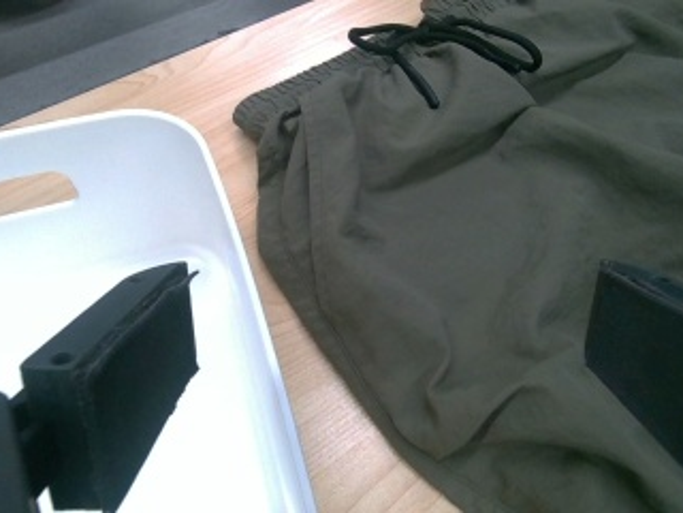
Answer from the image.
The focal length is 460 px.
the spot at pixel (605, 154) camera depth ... 26.7 centimeters
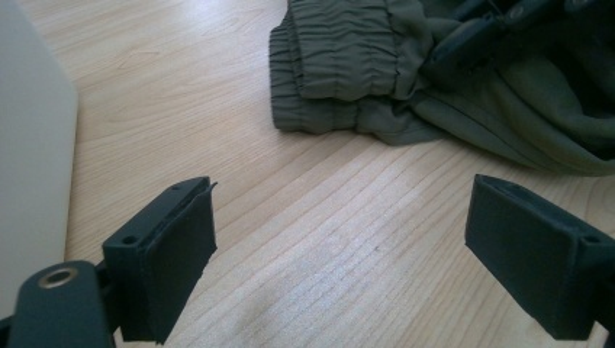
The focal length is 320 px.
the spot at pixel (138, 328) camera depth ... 6.6 centimeters
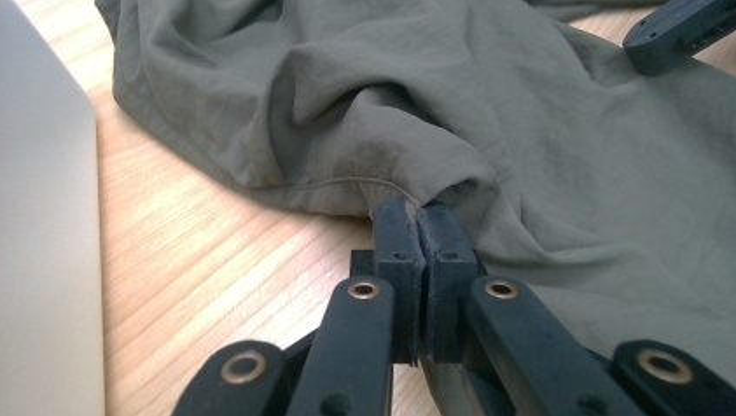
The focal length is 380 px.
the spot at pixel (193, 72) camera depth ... 18.9 centimeters
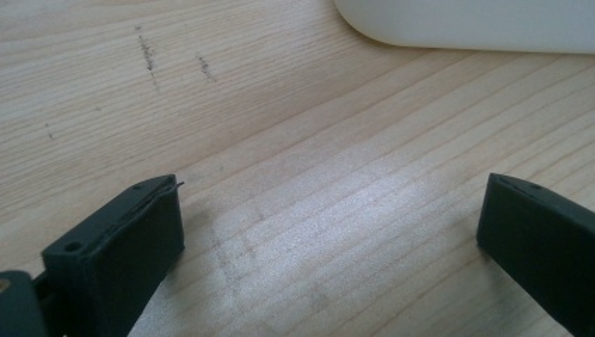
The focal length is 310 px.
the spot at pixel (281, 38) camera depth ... 13.6 centimeters
